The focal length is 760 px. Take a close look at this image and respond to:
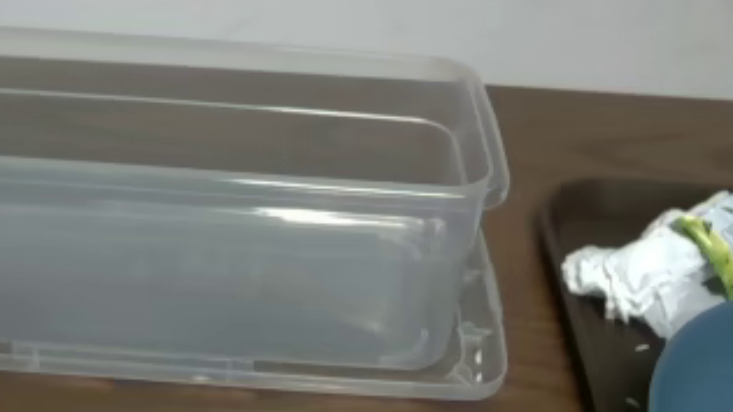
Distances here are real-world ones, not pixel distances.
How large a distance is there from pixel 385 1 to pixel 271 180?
0.34 m

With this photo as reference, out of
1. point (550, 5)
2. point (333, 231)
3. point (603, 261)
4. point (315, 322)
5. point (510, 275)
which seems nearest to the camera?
point (333, 231)

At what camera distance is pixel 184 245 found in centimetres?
29.6

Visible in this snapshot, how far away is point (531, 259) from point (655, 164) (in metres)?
0.17

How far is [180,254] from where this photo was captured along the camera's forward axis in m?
0.30

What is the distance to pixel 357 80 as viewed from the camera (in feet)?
1.24

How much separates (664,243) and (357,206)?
18.5 centimetres

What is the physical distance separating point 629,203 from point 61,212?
32.7cm

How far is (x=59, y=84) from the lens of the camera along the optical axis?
0.38 metres

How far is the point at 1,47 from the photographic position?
1.229 feet

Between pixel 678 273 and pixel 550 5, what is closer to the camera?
pixel 678 273

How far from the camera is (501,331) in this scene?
1.150 ft

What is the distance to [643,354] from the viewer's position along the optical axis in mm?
354

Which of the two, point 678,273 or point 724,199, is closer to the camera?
point 678,273

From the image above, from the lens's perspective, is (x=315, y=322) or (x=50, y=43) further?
(x=50, y=43)

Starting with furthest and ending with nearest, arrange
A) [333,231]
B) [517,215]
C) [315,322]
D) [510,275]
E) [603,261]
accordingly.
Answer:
[517,215], [510,275], [603,261], [315,322], [333,231]

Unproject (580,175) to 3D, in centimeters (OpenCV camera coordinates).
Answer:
(14.0, -2.0, 50.1)

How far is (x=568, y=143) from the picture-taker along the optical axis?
0.54 m

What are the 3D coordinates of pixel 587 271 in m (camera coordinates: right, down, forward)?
(0.106, 0.031, 0.369)

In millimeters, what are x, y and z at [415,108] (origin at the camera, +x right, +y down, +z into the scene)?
(24, -49, 379)

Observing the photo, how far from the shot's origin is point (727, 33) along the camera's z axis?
0.59 m

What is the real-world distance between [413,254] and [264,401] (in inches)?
3.54

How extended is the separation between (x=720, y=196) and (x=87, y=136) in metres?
0.35
